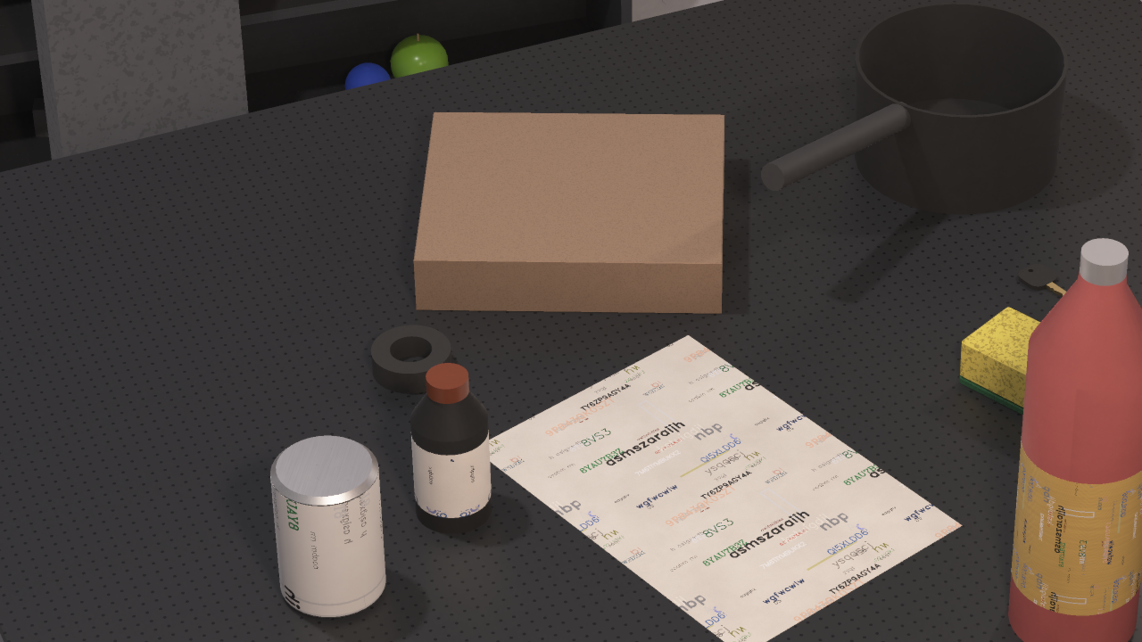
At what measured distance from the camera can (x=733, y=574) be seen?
8.175 ft

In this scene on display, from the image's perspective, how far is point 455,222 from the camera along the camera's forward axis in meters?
2.75

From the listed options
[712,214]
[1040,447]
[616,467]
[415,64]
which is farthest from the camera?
[415,64]

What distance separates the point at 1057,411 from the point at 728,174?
2.108 ft

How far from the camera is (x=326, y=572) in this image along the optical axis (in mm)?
2432

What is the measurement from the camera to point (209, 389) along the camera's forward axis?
2.67 meters

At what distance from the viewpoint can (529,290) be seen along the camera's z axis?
2729mm

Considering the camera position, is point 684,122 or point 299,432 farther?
point 684,122

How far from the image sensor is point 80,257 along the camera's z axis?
2.81 m

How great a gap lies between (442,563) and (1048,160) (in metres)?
0.66

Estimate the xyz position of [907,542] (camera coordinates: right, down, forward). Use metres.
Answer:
(0.239, 0.157, 2.516)

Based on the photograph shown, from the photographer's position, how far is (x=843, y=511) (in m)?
2.54

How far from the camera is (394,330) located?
2695mm

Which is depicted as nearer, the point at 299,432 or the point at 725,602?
the point at 725,602

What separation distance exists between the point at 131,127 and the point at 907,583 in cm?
174.3

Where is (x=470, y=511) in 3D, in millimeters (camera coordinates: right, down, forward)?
(-71, 136, 2525)

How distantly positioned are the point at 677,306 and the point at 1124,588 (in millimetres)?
488

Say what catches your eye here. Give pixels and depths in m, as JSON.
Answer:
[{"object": "box", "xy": [572, 213], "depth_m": 2.762}]
